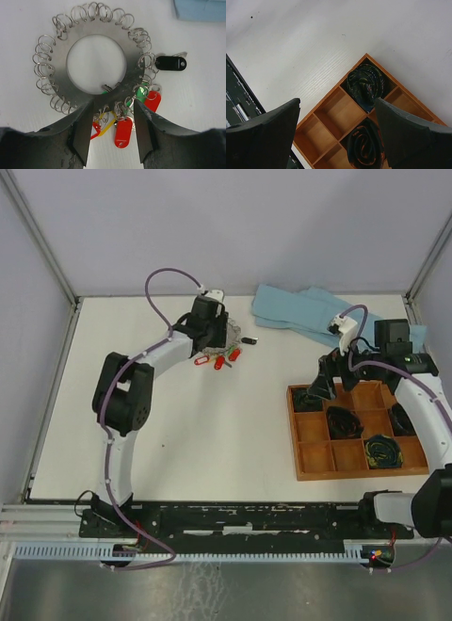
[request] Next, the distance between the red tag near (x=123, y=132) and the point at (x=47, y=66). I need it in centimetres. Leave out the unit.
[reply] 14.3
[request] Next, the distance between the point at (x=108, y=124) and the point at (x=97, y=49). I need it in centimetres. Leave out the unit.
[reply] 10.9
[request] Next, the distance between the point at (x=113, y=66) and the point at (x=202, y=64). I need it in centimetres. Leave out the unit.
[reply] 13.7
[request] Next, the distance between the point at (x=147, y=133) and the point at (x=128, y=95). I need it in centimetres. Leave out the unit.
[reply] 11.1
